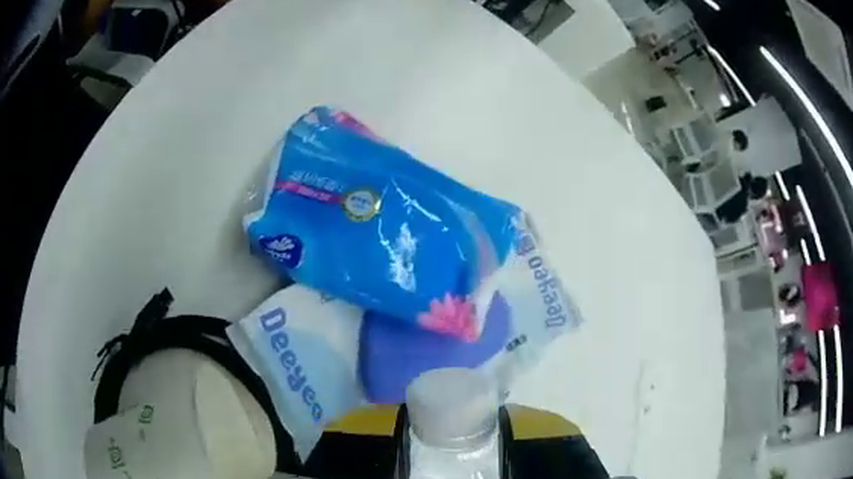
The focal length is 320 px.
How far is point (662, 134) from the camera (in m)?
2.84
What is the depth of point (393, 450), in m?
0.08
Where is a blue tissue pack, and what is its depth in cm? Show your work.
Pixel: (364, 223)
Edge pixels: (345, 299), (421, 163)
Span in the image = sqrt((421 - 345)^2 + (299 - 163)^2) = 156 px
Real span: about 7.4 cm
Distance = focal length * real span / span in the image = 320 * 7.4 / 156 = 15.2 cm
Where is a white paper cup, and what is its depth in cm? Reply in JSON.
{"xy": [212, 420], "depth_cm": 11.9}
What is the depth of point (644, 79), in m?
3.75
